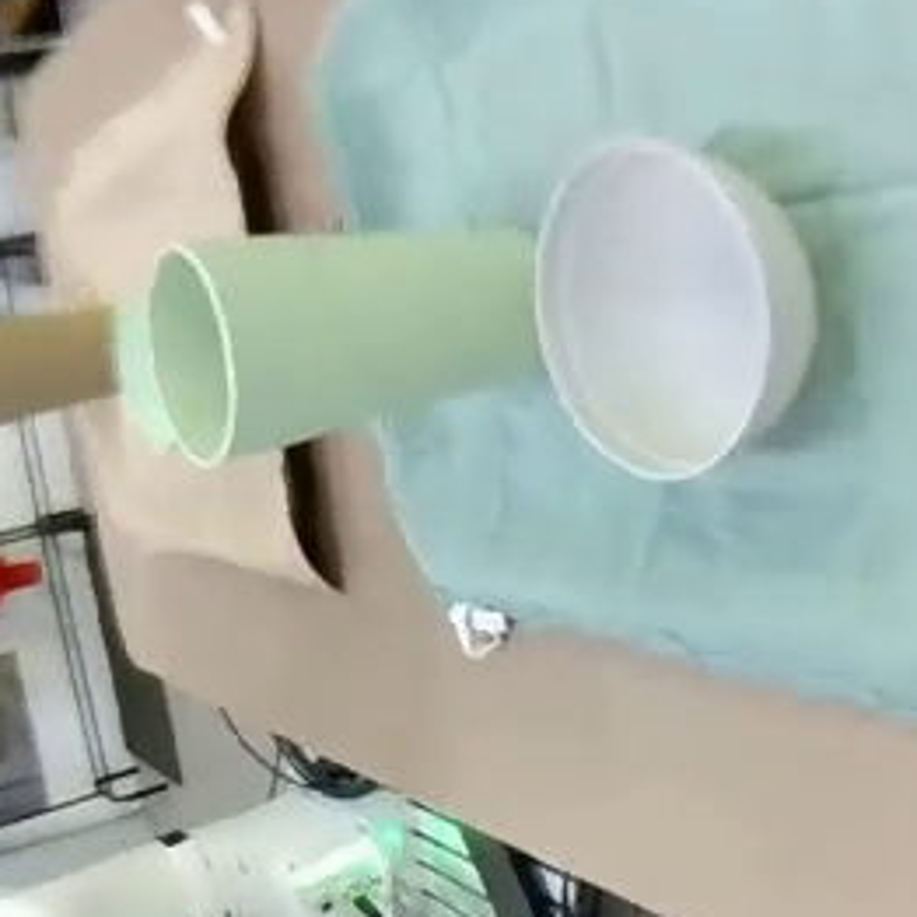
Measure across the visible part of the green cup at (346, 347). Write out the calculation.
Real size ≈ 7.5 cm
Edge pixels: (337, 235), (353, 426)
Size in pixels = sqrt((353 - 337)^2 + (426 - 235)^2) = 192 px
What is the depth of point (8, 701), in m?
4.502
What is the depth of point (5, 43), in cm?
309.2
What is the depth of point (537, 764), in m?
0.648
